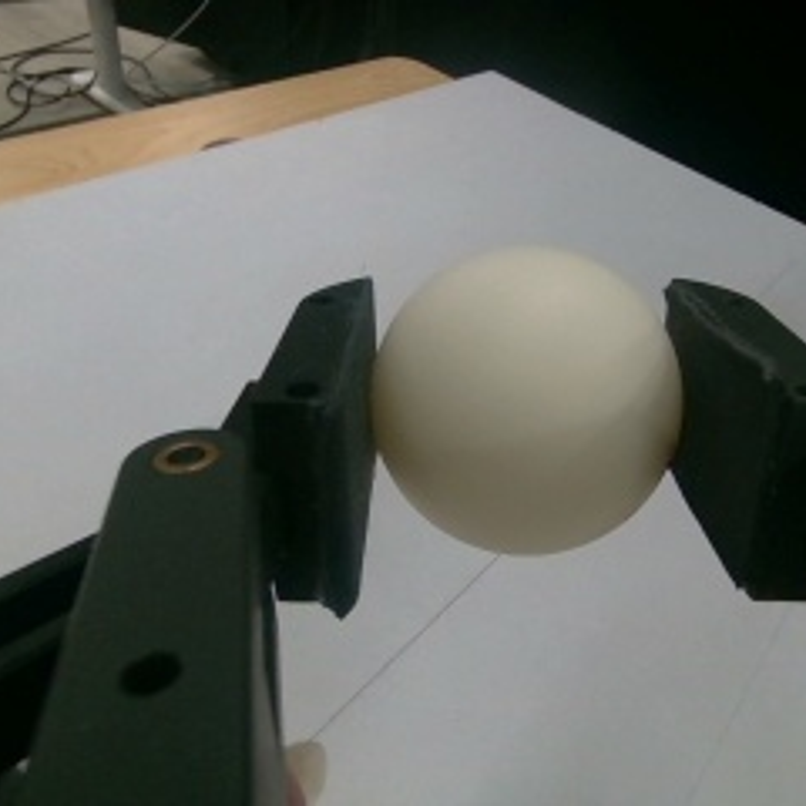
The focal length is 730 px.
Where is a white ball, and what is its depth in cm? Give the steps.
Location: (525, 404)
Endpoints: (374, 399), (680, 399)
Apparent size = 680 - 374 = 306 px
True size ≈ 4.3 cm
Distance from the camera = focal length · true size / apparent size = 730 · 4.3 / 306 = 10.3 cm
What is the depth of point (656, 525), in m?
0.287
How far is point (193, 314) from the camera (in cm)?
32.4
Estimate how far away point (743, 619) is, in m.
0.264
